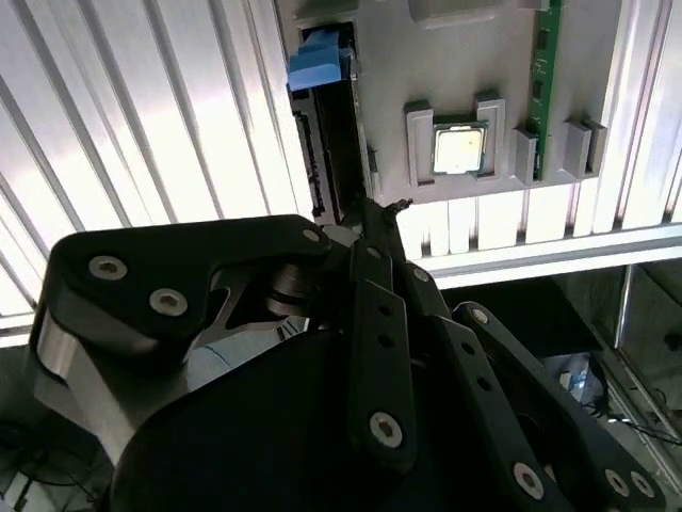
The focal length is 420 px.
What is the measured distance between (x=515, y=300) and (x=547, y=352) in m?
0.218

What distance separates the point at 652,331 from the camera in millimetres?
1343

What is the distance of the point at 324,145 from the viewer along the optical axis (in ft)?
0.494

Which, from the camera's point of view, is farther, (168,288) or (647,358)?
(647,358)

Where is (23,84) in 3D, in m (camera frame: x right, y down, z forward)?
(-0.214, -0.114, 0.282)

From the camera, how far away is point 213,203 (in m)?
0.333

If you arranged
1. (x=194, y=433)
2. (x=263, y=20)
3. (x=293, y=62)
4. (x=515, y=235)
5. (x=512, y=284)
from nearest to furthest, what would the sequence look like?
(x=194, y=433) → (x=293, y=62) → (x=263, y=20) → (x=515, y=235) → (x=512, y=284)

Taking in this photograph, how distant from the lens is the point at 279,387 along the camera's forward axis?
7.2 cm

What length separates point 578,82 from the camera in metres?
0.280

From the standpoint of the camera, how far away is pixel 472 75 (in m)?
0.277

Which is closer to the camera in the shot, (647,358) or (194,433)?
(194,433)

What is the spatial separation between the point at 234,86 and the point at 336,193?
0.557 ft

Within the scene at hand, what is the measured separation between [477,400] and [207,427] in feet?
0.157

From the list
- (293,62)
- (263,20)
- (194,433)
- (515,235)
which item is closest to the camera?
(194,433)

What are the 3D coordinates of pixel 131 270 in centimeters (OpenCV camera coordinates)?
(-3.7, 0.3, 7.6)

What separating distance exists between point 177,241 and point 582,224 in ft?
1.144

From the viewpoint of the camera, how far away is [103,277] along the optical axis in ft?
0.235

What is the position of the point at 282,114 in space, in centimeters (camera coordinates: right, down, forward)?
(-4.0, -9.8, 29.6)

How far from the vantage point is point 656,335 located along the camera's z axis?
135.1cm

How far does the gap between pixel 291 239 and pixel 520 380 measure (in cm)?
6.5

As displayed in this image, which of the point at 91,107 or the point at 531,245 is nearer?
the point at 91,107

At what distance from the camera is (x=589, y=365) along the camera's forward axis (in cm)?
108.3

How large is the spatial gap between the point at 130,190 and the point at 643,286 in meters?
1.422
